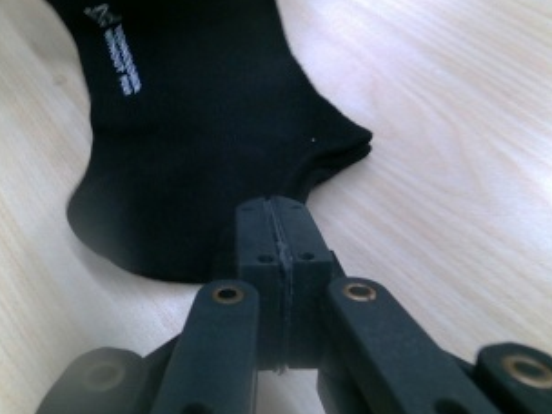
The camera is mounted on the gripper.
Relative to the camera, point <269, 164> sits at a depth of thirteen centimetres.
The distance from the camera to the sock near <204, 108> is fifteen centimetres.
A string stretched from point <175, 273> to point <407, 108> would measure twelve centimetres.
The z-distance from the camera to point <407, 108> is seventeen centimetres.
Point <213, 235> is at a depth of eleven centimetres.
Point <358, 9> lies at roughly twenty centimetres from the camera.
